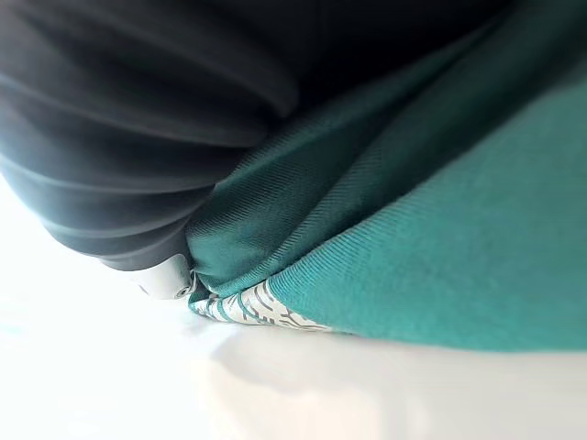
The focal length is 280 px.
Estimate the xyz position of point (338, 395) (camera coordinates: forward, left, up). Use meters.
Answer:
(0.078, -0.015, -0.046)

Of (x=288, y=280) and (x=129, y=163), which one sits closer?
(x=129, y=163)

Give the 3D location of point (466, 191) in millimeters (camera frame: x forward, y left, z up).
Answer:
(68, -44, 10)

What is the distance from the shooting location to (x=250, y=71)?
0.200ft

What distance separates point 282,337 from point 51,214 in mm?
82

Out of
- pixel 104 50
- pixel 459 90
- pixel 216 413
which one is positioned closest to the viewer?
pixel 104 50

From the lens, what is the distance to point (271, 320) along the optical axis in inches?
4.15

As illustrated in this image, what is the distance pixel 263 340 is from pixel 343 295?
0.04 metres

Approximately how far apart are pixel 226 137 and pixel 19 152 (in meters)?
0.04

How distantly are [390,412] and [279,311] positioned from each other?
44mm

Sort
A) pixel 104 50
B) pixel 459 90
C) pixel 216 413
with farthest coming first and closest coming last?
pixel 216 413 > pixel 459 90 > pixel 104 50

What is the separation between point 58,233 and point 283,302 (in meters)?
0.07

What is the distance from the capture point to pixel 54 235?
81 millimetres

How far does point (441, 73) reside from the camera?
7.1 centimetres

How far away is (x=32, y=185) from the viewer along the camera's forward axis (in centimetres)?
6.7

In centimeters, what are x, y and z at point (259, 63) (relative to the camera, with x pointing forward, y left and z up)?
(6.1, 0.6, 3.7)

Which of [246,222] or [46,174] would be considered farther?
[246,222]

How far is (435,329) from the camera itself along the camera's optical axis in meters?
0.07

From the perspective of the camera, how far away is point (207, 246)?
9.5cm

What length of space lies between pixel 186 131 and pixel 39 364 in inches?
7.27

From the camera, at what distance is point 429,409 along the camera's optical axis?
0.213ft

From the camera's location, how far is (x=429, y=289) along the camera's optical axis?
6.9 cm
